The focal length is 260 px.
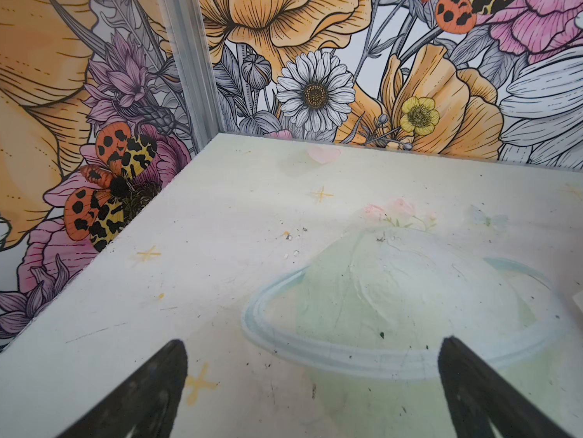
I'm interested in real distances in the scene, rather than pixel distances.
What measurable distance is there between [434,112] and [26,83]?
47.1 cm

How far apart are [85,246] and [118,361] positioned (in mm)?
168

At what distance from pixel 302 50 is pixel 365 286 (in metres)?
0.33

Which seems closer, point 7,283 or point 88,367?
point 88,367

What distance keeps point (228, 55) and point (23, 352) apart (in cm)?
40.3

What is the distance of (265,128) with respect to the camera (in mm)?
481

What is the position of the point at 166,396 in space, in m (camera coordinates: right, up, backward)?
(-0.039, -0.052, -0.089)

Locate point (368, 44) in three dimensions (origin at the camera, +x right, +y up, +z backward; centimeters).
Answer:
(10.9, 23.0, -35.0)

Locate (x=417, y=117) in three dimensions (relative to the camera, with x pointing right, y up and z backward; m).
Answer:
(0.201, 0.151, -0.391)

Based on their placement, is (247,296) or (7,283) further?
(7,283)

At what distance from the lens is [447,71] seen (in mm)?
341

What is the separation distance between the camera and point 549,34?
0.29 meters

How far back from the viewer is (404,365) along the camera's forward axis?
18.3 centimetres

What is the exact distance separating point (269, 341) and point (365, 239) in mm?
133

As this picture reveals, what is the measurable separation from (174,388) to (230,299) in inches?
5.54

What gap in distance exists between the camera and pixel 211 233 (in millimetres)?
291

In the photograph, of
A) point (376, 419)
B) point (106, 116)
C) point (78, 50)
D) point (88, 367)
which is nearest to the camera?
point (376, 419)

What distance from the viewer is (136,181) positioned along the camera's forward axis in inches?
14.62

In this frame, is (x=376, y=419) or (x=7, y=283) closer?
(x=376, y=419)

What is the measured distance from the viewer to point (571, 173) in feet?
1.09

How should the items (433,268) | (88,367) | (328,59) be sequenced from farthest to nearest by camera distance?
(328,59)
(433,268)
(88,367)

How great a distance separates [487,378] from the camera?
7.4cm

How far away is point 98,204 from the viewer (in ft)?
1.06
